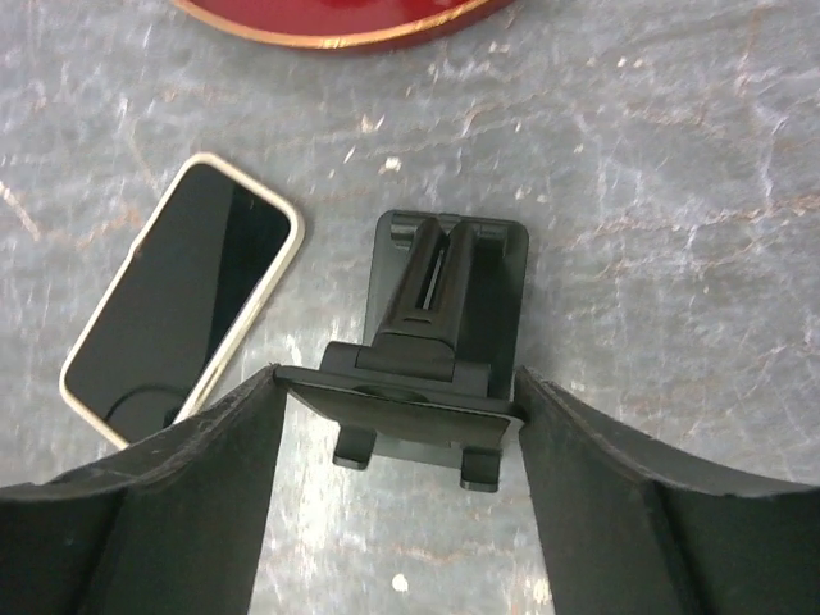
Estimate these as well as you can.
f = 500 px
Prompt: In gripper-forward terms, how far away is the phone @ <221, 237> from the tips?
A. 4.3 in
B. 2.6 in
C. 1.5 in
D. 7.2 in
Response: A.

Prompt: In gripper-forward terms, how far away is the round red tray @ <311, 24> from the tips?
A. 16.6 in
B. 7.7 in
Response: B.

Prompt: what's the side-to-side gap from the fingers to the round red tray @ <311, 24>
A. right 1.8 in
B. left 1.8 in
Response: B.

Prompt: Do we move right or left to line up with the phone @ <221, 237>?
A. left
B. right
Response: A.

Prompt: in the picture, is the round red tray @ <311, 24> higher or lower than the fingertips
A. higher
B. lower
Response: A.

